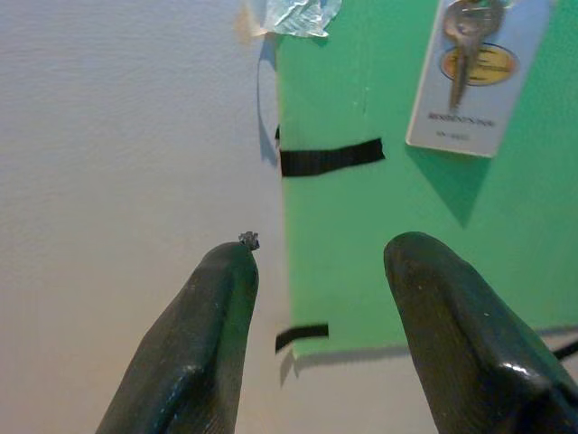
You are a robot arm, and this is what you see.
Estimate depth: the silver key @ 467,37.
Answer: About 176 mm.
What depth does the camera see point 293,25 at?
Answer: Around 177 mm.
What's the camera depth reading for point 273,142?
Answer: It's roughly 213 mm from the lens.
camera to point 163,121 longer than camera to point 91,14?
Answer: Yes.
From where the camera sits, does point 418,69 lie nearer than point 0,272?
Answer: Yes.
